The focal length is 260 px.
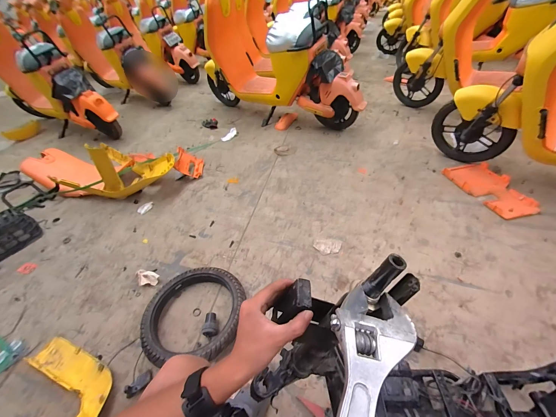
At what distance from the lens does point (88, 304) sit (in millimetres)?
981

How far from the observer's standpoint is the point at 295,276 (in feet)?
3.439

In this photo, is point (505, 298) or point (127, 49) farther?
point (127, 49)

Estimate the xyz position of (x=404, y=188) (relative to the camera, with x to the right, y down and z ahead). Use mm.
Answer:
(678, -109, 1386)

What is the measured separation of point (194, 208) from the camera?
4.546 feet

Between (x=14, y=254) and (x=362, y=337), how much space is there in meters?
1.525

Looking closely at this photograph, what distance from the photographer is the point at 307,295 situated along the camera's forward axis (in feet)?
1.148

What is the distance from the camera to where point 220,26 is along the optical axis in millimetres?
1822

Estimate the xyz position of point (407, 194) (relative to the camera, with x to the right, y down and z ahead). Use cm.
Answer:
(67.6, -7.2, 134.4)

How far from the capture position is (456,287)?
94.1 cm

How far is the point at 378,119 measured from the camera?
2.014 m

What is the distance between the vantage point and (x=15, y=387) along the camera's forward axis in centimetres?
78.6

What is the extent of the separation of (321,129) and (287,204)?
0.907 metres

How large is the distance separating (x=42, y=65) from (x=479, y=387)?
8.931ft

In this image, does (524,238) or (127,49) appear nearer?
(524,238)

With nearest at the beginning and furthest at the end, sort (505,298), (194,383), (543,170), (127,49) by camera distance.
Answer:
(194,383) → (505,298) → (543,170) → (127,49)

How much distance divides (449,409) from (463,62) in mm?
2018

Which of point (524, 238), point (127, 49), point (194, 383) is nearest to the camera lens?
point (194, 383)

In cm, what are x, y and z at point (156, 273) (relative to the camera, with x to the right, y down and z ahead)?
(-50.1, 26.7, 106.6)

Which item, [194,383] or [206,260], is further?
[206,260]

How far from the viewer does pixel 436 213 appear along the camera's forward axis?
4.024 feet

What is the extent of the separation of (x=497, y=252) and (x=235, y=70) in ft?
6.727

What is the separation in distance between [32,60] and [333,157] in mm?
2050
